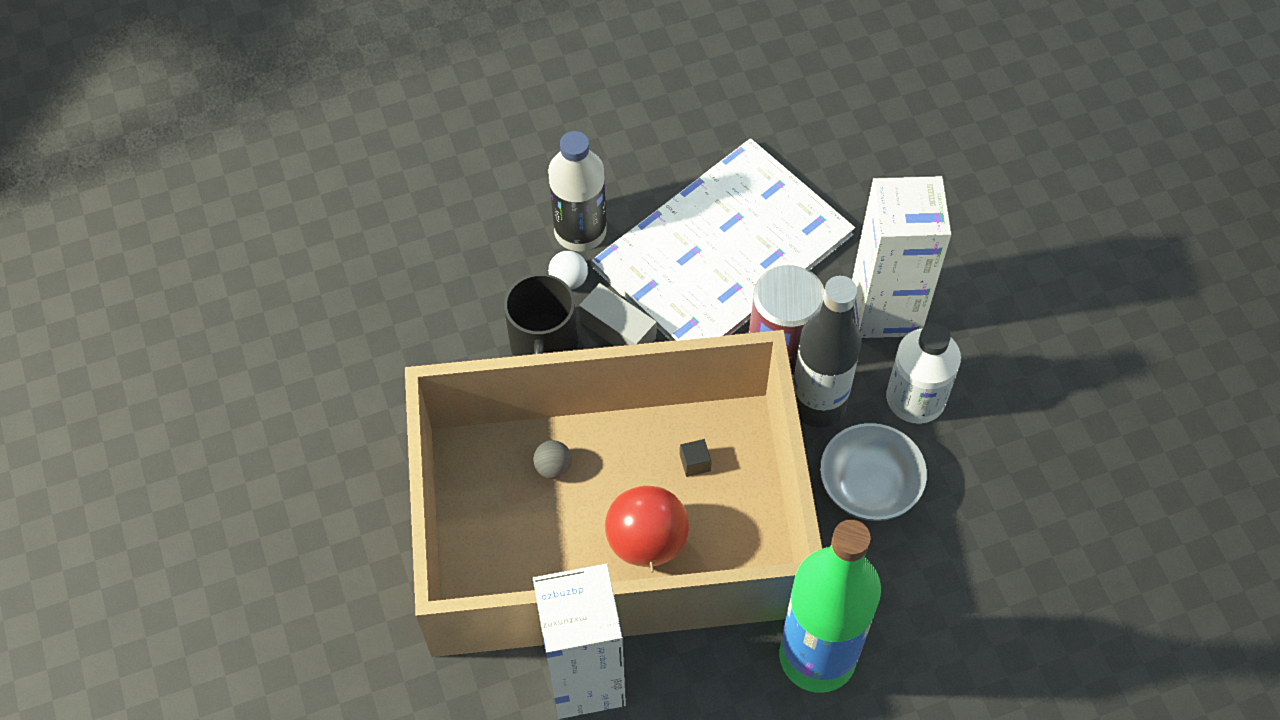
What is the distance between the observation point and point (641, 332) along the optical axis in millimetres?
1703

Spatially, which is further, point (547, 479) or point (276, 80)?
point (276, 80)

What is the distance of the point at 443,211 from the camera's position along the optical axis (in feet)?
5.981

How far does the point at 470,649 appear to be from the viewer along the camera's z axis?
1563 mm

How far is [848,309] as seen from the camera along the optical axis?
1507mm

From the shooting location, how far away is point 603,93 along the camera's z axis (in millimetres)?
1903

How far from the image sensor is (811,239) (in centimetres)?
178.4

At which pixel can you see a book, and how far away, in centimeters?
(720,245), 178.1 centimeters

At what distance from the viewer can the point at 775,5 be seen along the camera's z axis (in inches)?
77.42

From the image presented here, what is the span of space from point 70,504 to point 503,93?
680 millimetres

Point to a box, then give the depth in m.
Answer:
(900, 255), 1.594 m

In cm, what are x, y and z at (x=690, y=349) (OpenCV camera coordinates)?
(5.0, -1.0, 159.7)

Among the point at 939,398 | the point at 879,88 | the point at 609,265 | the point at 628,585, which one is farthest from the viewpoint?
the point at 879,88

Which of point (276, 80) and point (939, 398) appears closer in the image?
point (939, 398)

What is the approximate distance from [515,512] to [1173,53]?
975 mm

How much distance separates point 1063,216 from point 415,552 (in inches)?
32.84

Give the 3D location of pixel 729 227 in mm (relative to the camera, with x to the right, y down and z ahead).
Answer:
(100, -148, 1792)

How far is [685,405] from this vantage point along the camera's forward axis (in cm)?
169.8

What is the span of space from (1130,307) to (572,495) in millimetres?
648
